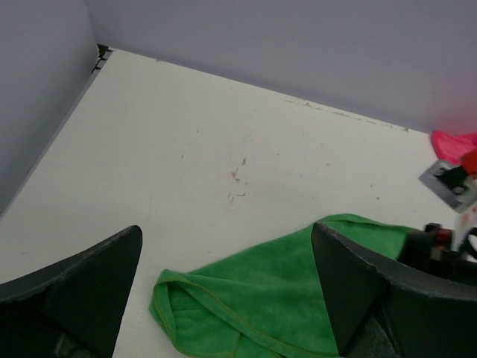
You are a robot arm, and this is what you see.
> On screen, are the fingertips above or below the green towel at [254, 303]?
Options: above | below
above
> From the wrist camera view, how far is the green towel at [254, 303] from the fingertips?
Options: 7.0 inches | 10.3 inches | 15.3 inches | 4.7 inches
10.3 inches
